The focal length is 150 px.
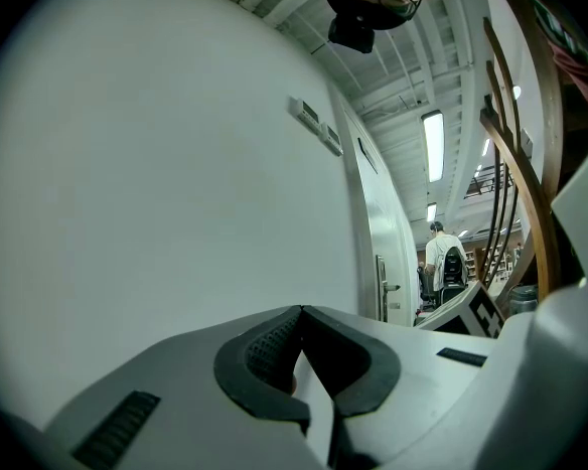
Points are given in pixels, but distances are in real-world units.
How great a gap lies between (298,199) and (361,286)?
305 mm

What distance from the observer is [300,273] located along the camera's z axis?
0.231 metres

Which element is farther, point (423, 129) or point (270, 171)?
point (423, 129)

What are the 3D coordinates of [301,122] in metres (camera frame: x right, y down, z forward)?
(0.018, -0.284, 0.329)

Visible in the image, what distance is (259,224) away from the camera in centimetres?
19.4

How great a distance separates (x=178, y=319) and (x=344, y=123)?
2.699 feet

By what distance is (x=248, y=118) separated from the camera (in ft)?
0.687

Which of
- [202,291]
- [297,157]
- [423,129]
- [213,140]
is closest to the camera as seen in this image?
[202,291]

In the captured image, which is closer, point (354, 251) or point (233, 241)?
point (233, 241)

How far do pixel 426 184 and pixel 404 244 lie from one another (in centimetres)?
156.4

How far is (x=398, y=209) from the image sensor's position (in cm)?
146.5

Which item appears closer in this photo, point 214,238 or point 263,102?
point 214,238

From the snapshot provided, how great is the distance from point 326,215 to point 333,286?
14.8 cm

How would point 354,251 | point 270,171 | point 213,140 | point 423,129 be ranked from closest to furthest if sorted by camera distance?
point 213,140
point 270,171
point 354,251
point 423,129

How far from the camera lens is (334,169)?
403 millimetres

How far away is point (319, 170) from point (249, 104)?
0.204 m

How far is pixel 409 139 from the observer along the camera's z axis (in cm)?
139.0

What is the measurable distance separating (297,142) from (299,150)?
0.071 ft

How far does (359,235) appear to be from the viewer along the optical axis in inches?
17.37

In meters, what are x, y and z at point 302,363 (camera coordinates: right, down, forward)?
(0.011, 0.188, 0.183)

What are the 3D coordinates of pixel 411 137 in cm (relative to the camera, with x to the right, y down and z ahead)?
(140.4, -117.8, 135.1)

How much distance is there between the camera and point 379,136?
4.829 feet

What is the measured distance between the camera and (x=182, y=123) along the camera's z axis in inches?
5.29
